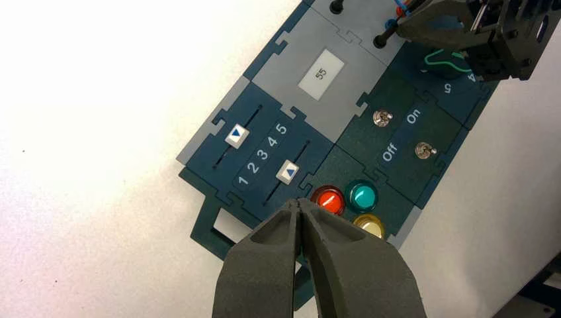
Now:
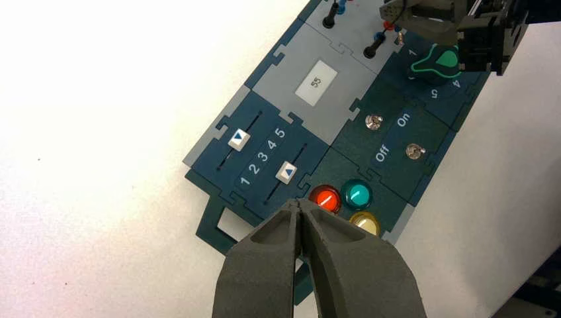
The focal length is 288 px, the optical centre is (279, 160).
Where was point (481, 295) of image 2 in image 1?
[484, 296]
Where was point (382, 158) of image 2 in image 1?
[389, 157]
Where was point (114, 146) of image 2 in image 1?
[105, 137]
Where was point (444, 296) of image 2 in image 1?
[446, 297]
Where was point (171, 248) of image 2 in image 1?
[165, 246]
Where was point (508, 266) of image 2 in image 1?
[512, 267]
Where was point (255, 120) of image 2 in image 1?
[254, 114]
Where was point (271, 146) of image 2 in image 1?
[272, 143]
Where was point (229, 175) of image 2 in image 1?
[226, 174]
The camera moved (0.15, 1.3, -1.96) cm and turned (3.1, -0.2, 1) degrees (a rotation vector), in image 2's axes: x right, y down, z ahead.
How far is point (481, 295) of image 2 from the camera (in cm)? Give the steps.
Same point in image 1: (484, 296)
Lens distortion: small
Corrected for the turn = (484, 296) rotated by (-3.1, 0.2, -1) degrees = (494, 312)
Shift in y = 312 - 295 = 17 px
Pixels from centre = 312 - 160 = 152 px
Depth = (focal length · move down - pixels from centre · move ahead) / shift = (288 · 1.3 - 152 · (-1.96)) / 17 = (374.4 - (-297.92)) / 17 = 672.32 / 17 = 39.5 cm
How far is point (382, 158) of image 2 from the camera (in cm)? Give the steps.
Same point in image 1: (389, 157)
Lens distortion: small
Corrected for the turn = (389, 157) rotated by (-3.1, 0.2, -1) degrees = (390, 171)
Shift in y = 171 - 158 = 13 px
Pixels from centre = 171 - 160 = 11 px
Depth = (focal length · move down - pixels from centre · move ahead) / shift = (288 · 1.3 - 11 · (-1.96)) / 13 = (374.4 - (-21.56)) / 13 = 395.96 / 13 = 30.5 cm
